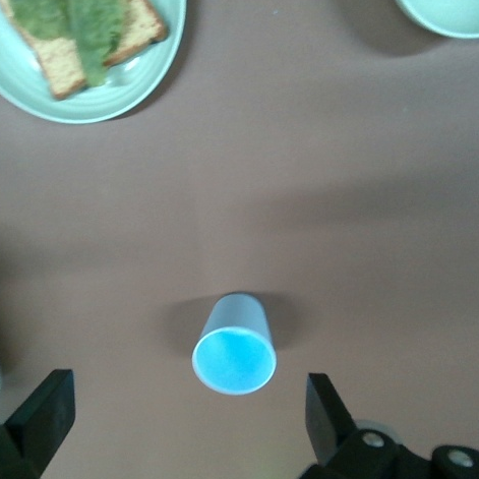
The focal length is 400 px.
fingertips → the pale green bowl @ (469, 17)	34 centimetres.
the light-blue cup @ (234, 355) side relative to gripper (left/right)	Right.
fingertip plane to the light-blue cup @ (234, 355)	25 centimetres.
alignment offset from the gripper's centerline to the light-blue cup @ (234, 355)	3 centimetres to the right, 8 centimetres down.
